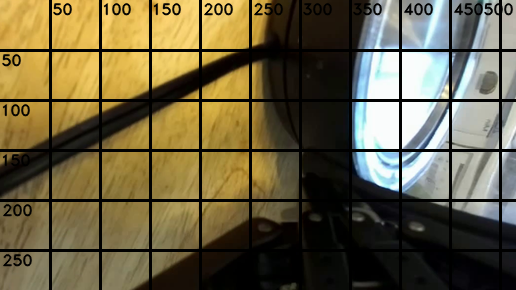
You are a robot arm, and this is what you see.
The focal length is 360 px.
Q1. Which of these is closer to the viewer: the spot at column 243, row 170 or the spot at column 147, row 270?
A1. spot at column 147, row 270

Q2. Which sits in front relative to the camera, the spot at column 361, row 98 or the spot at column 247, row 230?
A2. spot at column 247, row 230

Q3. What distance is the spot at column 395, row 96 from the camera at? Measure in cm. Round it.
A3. 18

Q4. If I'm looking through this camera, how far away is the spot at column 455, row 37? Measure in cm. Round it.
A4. 21

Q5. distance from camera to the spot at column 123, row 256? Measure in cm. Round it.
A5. 15

